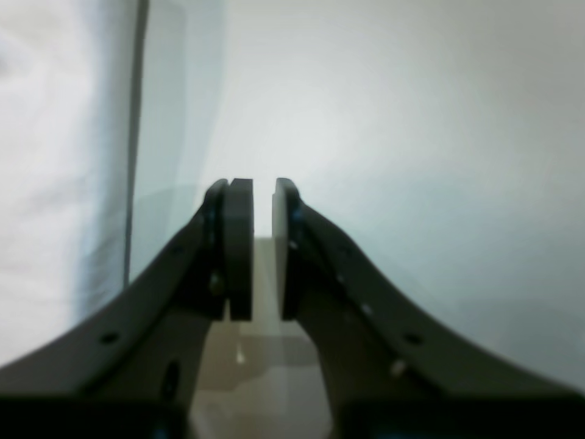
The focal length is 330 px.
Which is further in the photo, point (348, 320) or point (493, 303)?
point (493, 303)

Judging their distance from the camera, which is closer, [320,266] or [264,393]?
[320,266]

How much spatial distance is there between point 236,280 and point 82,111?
0.087 metres

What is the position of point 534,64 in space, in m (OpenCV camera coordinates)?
(0.090, -0.057, 0.126)

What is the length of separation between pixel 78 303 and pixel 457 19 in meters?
0.176

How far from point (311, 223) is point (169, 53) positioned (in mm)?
88

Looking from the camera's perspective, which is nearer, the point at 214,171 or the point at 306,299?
the point at 306,299

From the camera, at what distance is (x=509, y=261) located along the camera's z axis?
131mm

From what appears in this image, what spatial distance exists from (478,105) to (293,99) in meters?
0.069

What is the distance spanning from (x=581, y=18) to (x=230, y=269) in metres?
0.156

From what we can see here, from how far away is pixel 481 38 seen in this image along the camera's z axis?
0.125 meters

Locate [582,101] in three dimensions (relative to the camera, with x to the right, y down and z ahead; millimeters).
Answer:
(108, -44, 128)

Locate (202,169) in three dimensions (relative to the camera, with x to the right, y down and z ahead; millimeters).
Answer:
(-35, -19, 127)

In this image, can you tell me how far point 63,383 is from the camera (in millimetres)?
44

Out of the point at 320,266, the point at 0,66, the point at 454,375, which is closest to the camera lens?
the point at 454,375

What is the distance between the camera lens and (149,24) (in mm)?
123

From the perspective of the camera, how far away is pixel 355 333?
0.064m

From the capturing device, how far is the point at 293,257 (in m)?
0.087

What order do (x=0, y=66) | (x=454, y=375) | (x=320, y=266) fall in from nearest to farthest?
1. (x=454, y=375)
2. (x=320, y=266)
3. (x=0, y=66)

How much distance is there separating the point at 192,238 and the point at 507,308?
12.3cm

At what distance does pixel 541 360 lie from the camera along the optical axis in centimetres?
13.5

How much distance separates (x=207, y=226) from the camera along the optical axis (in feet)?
0.290

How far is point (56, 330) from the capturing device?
123 millimetres
